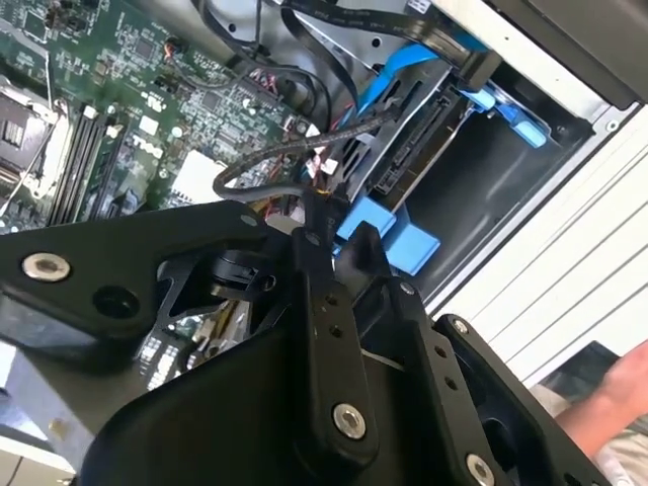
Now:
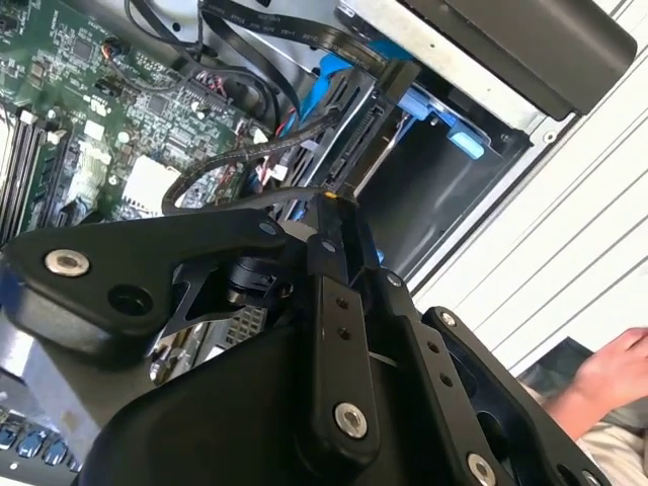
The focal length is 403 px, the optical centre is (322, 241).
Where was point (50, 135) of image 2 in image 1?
[109, 129]
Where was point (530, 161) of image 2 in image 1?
[591, 149]
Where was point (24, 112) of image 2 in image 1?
[88, 108]
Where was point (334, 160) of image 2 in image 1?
[398, 149]
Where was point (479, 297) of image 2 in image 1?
[511, 295]
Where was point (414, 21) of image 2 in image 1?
[489, 14]
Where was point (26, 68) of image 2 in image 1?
[91, 66]
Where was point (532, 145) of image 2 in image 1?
[594, 133]
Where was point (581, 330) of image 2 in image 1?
[608, 334]
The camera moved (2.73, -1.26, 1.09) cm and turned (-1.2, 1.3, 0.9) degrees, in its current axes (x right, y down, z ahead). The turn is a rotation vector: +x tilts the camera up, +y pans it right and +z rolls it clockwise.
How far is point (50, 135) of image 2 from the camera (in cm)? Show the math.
Same point in image 1: (109, 129)
Lens distortion: small
Corrected for the turn = (109, 129) rotated by (1.2, -1.3, -0.9) degrees = (94, 122)
Parallax in x = 94 − 50 = 44 px
Pixels from centre = 94 − 322 = -228 px
Depth = (focal length × move right − pixels from centre × move ahead) / parallax = (403 × 2.73 − (-228) × 1.09) / 44 = (1100.19 − (-248.52)) / 44 = 1348.71 / 44 = 30.7 cm
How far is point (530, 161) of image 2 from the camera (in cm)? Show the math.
Same point in image 1: (591, 149)
Lens distortion: small
Corrected for the turn = (591, 149) rotated by (1.2, -1.3, -0.9) degrees = (578, 137)
Parallax in x = 578 − 530 = 48 px
Pixels from centre = 578 − 322 = 256 px
Depth = (focal length × move right − pixels from centre × move ahead) / parallax = (403 × 2.73 − 256 × 1.09) / 48 = (1100.19 − 279.04) / 48 = 821.15 / 48 = 17.1 cm
